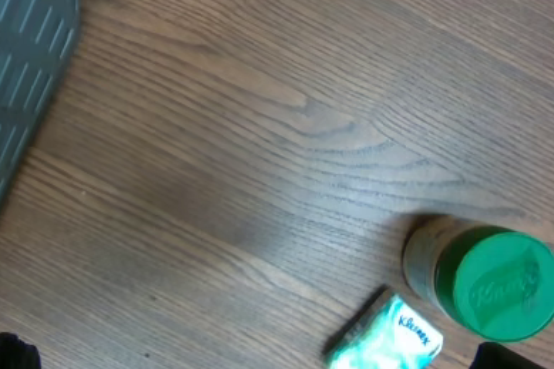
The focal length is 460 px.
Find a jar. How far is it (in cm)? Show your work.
Location: (482, 269)
Endpoints: (459, 323), (506, 228)
Size in pixels = √((506 - 459)² + (323 - 228)²) = 106 px
Physical size ≈ 6.1 cm
Distance from the camera = focal length · physical size / size in pixels = 460 · 6.1 / 106 = 26.5 cm
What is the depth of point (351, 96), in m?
0.338
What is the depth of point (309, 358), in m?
0.352
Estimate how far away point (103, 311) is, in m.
0.347
